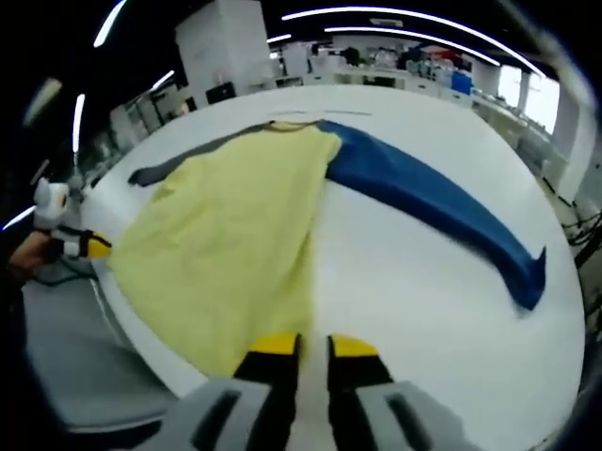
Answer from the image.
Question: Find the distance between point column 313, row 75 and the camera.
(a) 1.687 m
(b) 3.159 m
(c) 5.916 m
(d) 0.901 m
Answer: a

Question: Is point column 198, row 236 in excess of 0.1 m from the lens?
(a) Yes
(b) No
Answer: a

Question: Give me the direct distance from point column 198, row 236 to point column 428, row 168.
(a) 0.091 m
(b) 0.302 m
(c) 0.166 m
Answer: b

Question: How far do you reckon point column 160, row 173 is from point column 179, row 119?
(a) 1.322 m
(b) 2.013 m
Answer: a

